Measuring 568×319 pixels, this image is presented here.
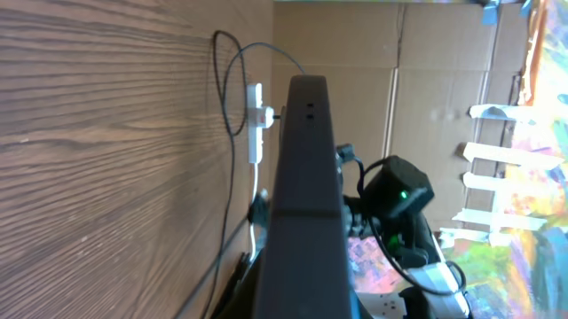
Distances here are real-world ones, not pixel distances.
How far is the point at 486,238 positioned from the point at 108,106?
129.8 cm

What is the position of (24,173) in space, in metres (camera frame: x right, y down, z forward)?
(-0.155, 0.008, 0.170)

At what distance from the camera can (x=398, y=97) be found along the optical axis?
100.9 cm

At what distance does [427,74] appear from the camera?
0.988 metres

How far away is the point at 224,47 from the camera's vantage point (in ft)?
1.660

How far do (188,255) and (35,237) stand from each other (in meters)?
0.250

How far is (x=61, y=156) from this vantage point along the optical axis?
0.194m

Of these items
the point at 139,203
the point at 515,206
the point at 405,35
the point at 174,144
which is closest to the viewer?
the point at 139,203

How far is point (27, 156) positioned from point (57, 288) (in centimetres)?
9.4

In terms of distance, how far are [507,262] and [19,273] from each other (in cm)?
141.4

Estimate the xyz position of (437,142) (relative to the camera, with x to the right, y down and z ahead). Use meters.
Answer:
(0.550, -0.065, 1.030)

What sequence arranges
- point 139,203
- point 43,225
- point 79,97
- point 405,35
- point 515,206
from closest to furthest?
1. point 43,225
2. point 79,97
3. point 139,203
4. point 405,35
5. point 515,206

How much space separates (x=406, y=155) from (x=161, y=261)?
936mm

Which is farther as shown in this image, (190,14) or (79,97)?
(190,14)

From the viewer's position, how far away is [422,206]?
37.2 centimetres

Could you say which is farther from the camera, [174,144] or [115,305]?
[174,144]

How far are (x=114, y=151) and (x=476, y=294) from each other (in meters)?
1.380

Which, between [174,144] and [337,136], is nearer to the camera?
[174,144]

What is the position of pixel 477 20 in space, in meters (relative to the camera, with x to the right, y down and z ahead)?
(0.642, -0.464, 0.947)

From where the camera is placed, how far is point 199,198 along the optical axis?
1.432 feet

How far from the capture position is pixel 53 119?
18.7 centimetres

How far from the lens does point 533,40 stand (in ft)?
3.101

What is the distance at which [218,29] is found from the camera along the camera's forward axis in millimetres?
477
